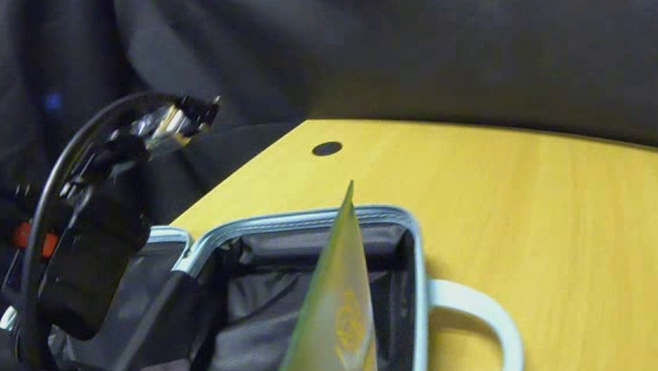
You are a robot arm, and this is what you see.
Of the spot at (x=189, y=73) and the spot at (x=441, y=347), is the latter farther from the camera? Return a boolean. false
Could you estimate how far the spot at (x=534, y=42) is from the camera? 48.0 centimetres
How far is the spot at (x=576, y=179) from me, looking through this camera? 43.7 centimetres
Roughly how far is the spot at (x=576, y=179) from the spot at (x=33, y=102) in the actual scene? 100.0 centimetres
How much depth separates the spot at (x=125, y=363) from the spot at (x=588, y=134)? 29.4 centimetres
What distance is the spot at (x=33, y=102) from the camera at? 59.6 centimetres
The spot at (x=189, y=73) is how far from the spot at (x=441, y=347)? 81.4 centimetres
